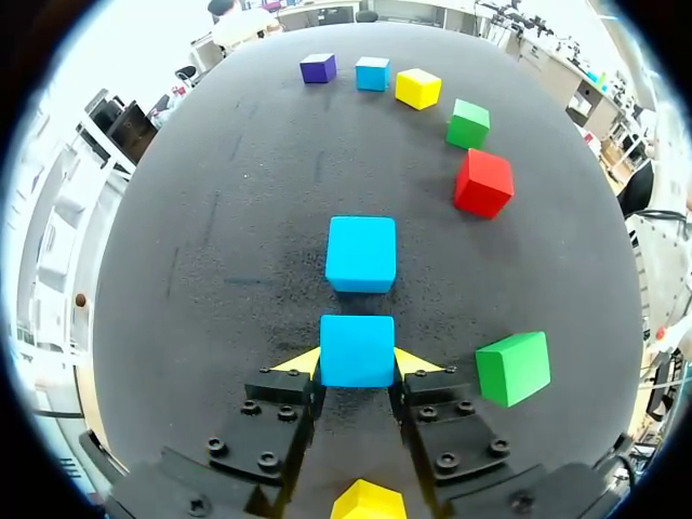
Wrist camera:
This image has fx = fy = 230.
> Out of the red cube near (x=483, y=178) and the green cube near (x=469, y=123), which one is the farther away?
the green cube
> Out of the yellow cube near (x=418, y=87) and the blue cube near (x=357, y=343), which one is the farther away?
the yellow cube
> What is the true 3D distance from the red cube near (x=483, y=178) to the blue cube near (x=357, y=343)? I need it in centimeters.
11.2cm
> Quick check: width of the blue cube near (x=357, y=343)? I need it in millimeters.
29mm
